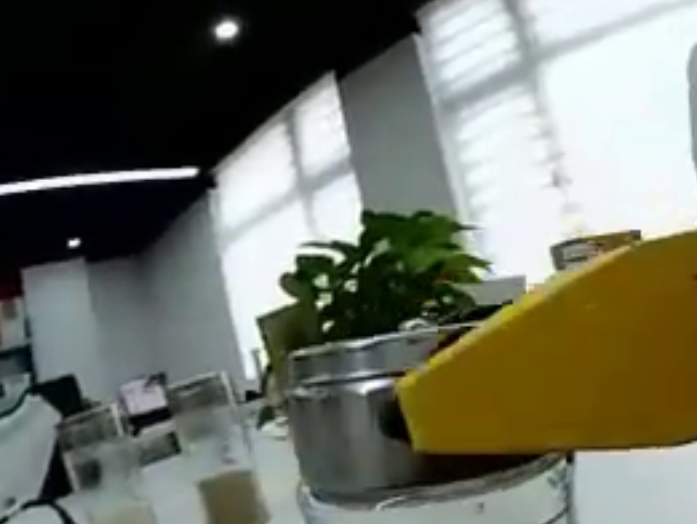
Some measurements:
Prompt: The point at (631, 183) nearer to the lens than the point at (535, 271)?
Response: yep

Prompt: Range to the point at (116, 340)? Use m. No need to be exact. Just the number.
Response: 5.0

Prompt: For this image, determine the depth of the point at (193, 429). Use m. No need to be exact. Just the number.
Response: 0.4

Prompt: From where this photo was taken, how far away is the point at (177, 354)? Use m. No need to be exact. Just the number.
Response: 5.2

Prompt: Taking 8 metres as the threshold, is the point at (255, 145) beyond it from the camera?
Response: nope

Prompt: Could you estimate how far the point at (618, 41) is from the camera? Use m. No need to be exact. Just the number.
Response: 2.2

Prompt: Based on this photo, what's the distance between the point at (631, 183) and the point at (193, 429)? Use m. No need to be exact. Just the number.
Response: 2.3

